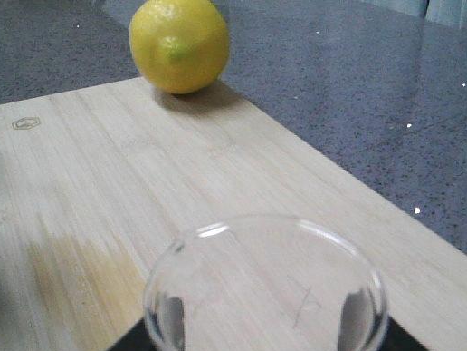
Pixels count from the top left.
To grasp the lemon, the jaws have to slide left.
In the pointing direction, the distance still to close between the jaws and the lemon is 18.6 centimeters.
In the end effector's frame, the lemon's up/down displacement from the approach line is 7.3 centimeters up.
